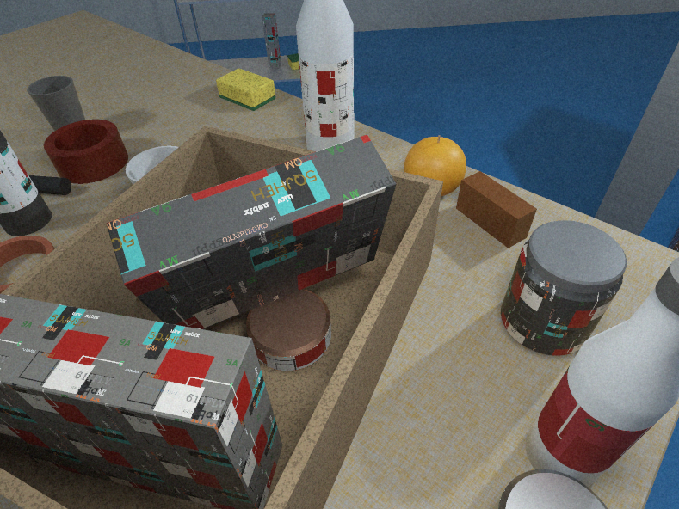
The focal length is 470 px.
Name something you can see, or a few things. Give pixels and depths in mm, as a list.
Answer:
- jar (562,286): 403 mm
- sponge (246,88): 820 mm
- can (290,331): 455 mm
- box (256,236): 343 mm

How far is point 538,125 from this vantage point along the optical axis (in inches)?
96.70

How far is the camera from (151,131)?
79.7 centimetres

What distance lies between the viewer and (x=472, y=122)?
8.201ft

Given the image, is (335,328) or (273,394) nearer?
(273,394)

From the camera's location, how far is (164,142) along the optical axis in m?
0.773

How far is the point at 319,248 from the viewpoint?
415 mm

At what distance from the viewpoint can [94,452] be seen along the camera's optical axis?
340 millimetres

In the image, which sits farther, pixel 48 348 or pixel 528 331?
pixel 528 331

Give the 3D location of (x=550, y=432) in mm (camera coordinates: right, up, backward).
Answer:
(161, -136, -356)

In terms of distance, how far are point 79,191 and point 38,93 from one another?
20.6 cm

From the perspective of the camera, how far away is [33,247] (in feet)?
1.932

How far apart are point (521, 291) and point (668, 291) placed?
0.200m

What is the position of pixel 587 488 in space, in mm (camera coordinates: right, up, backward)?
(187, -177, -351)

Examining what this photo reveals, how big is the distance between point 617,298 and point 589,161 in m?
1.982

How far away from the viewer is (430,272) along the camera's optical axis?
554mm

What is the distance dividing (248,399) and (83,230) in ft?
0.858

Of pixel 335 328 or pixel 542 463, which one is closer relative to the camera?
pixel 542 463
